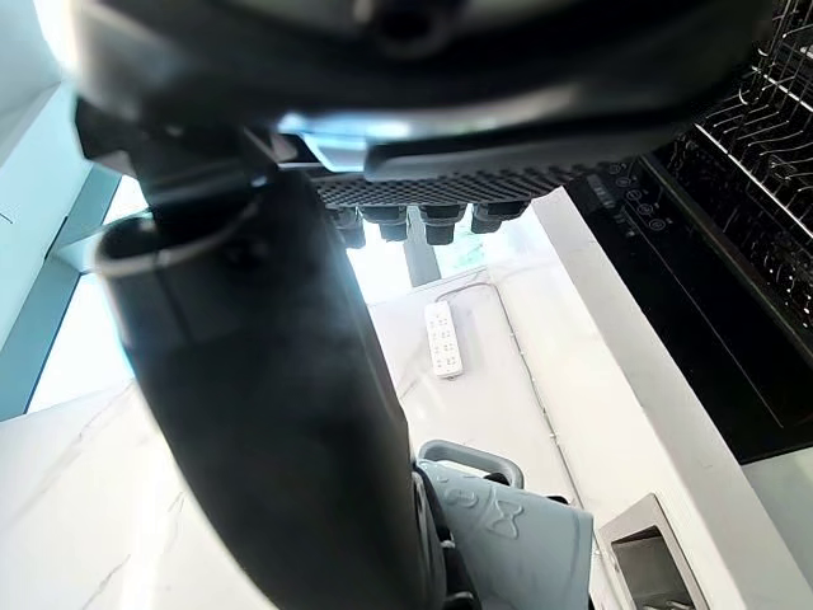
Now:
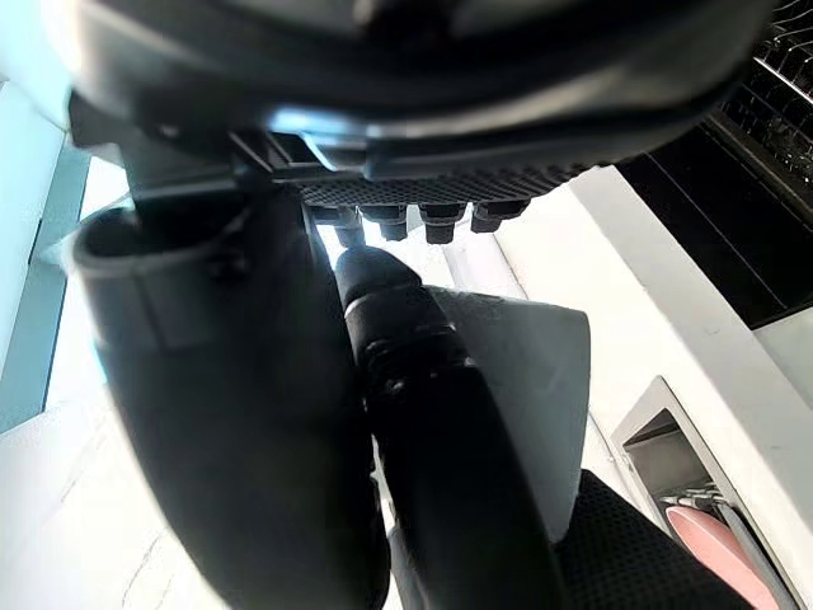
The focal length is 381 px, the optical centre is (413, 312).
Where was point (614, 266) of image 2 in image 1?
[617, 377]
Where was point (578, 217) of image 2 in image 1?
[586, 323]
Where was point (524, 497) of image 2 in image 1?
out of view
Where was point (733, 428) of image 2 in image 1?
[718, 569]
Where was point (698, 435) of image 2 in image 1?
[684, 563]
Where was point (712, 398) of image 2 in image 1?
[701, 534]
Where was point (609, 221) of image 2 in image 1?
[615, 336]
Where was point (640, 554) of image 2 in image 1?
out of view
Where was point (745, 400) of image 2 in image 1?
[732, 544]
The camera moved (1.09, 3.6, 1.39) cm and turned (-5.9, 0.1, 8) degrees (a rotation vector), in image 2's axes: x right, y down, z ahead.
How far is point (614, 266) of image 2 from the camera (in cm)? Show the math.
Match in image 1: (617, 377)
Lens distortion: small
Without the rotation = (617, 377) rotated by (5.9, -0.1, -8) degrees = (619, 309)
Parallax in y = 309 − 266 = 43 px
Pixels from centre = 309 − 312 = -3 px
Depth = (focal length × move down − pixels from centre × move ahead) ÷ parallax = (381 × 3.6 − (-3) × 1.39) ÷ 43 = (1371.6 − (-4.17)) ÷ 43 = 1375.77 ÷ 43 = 32.0 cm
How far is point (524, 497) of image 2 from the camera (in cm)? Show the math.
Match in image 1: out of view, so can't triangulate
Depth ≈ 6.1 cm
